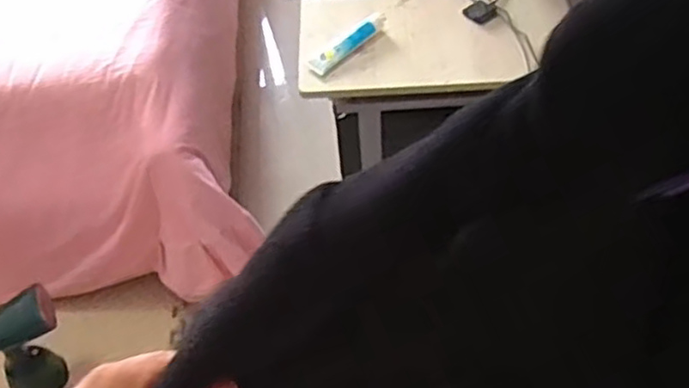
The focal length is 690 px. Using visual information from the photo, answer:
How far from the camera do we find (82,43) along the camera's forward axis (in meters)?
1.493

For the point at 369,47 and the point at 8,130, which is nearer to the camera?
the point at 369,47

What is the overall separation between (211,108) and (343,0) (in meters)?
0.537

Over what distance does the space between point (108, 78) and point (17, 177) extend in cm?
29.0

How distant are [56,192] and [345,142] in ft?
2.099

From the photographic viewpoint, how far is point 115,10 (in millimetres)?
1558

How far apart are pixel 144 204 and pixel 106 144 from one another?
14.2 cm

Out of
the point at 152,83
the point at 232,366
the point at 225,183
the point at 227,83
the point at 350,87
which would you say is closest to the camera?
the point at 232,366

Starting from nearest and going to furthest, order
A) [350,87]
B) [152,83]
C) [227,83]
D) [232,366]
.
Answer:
[232,366]
[350,87]
[152,83]
[227,83]

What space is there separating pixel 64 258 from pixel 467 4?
1.034 m

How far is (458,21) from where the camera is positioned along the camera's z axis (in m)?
1.240

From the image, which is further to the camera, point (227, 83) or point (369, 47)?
point (227, 83)

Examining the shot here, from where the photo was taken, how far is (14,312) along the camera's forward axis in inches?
56.47

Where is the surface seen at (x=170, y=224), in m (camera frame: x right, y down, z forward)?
(-0.364, 0.061, 1.511)

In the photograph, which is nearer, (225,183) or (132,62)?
(132,62)

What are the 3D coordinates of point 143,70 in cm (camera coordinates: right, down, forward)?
(-40.0, -25.1, 142.3)

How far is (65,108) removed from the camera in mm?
1426

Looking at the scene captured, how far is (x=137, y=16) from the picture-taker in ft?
5.043

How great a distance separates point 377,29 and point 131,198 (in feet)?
2.064

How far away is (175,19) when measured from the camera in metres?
1.578

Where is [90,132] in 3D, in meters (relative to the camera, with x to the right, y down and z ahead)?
(-0.506, -0.127, 1.441)

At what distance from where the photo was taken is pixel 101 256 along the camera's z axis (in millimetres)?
1606

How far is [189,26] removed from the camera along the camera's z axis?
1.645m
